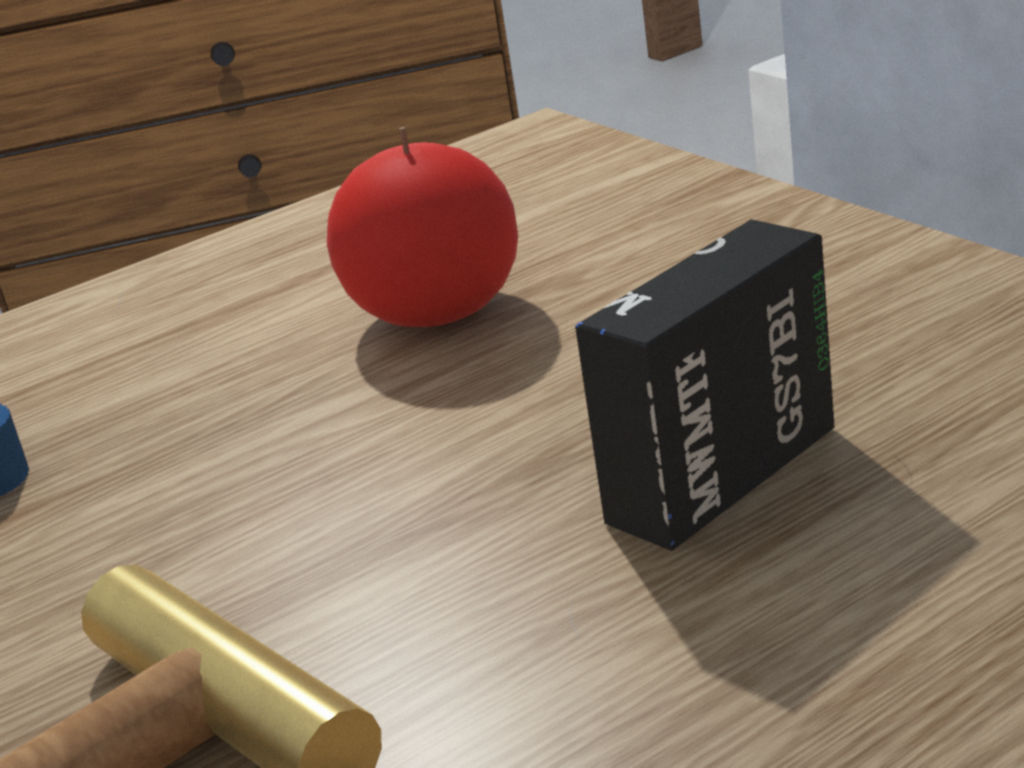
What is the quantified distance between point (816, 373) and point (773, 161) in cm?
133.3

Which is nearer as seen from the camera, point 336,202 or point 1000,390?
point 1000,390

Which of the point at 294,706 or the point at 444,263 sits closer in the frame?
the point at 294,706

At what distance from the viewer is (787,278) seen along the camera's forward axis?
502 millimetres

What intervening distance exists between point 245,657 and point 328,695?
3.1 cm

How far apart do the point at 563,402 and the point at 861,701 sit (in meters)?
0.195

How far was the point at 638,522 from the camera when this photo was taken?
500 mm

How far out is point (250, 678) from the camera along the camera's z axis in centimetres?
42.8

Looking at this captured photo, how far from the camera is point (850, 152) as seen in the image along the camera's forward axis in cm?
96.7

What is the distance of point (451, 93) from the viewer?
1.953 meters

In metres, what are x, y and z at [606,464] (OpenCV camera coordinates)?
(0.029, 0.025, 0.499)

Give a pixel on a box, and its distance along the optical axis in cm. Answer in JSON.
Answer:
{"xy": [707, 380], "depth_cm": 48.6}

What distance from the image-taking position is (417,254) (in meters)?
0.617

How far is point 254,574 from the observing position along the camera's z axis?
0.519 meters

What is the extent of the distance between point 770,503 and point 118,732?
0.689 feet

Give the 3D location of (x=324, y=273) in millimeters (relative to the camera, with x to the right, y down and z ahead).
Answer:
(-84, -49, 725)

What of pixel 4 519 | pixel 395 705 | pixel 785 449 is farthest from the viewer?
pixel 4 519

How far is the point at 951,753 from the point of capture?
15.81 inches
